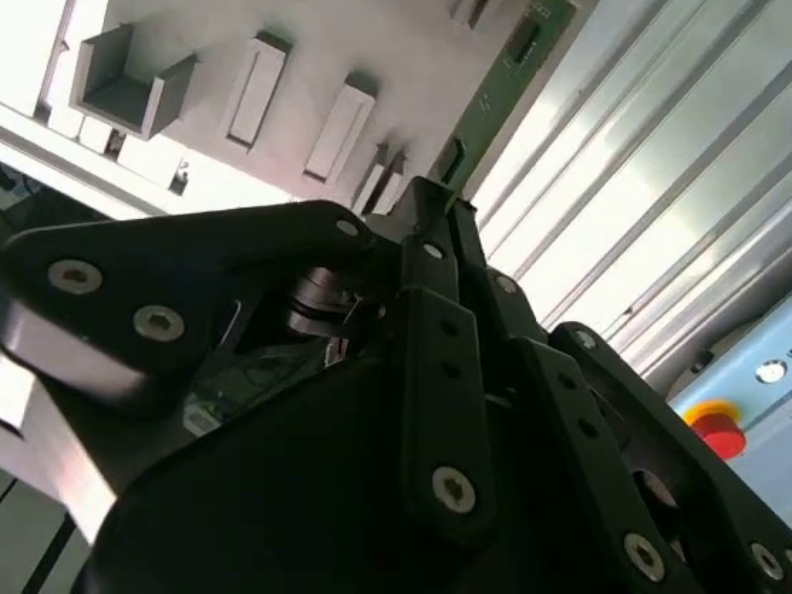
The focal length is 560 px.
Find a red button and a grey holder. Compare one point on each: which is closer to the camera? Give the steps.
Red button: at (717, 429), depth ≈ 33.0 cm
Grey holder: at (135, 107), depth ≈ 27.1 cm
Comparison: 27.1 < 33.0
Answer: grey holder
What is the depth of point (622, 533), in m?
0.07
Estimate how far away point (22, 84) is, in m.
0.30
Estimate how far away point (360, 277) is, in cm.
11.3
